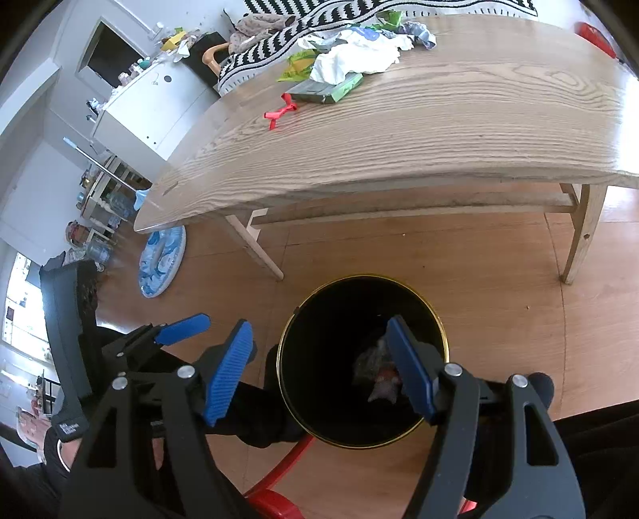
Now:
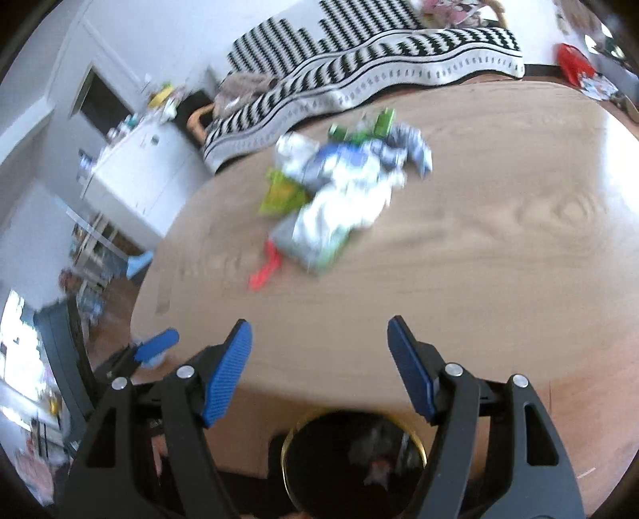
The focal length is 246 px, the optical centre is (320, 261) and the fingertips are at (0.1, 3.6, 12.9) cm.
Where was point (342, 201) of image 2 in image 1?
[356, 49]
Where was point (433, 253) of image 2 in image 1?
[440, 79]
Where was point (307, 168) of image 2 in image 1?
[325, 38]
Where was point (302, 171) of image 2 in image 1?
[320, 40]
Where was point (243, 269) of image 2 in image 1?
[258, 124]
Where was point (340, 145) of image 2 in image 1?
[354, 27]
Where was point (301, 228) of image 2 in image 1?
[318, 70]
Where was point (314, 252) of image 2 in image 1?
[330, 85]
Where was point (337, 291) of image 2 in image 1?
[352, 107]
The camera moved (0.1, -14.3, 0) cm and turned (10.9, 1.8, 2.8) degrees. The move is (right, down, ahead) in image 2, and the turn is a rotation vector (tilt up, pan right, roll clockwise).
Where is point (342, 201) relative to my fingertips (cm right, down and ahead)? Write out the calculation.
Match in image 1: (356, 49)
Lens distortion: too large to triangulate
Depth: about 24.6 cm
Right of the camera: about 2.2 cm
Down from the camera: about -6.2 cm
Offset = (right, down, depth) - fingertips = (2.2, -6.2, 24.6) - (0.1, 3.6, 12.9) = (2.1, -9.8, 11.7) cm
Between the fingers? no
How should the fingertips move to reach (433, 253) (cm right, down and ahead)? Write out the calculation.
Match in image 1: (440, 79)
Lens distortion: too large to triangulate
Depth: about 20.9 cm
Right of the camera: about 10.4 cm
Down from the camera: about -0.8 cm
Offset = (right, down, depth) - fingertips = (10.4, -0.8, 20.9) - (0.1, 3.6, 12.9) = (10.3, -4.4, 8.0) cm
Between the fingers? no
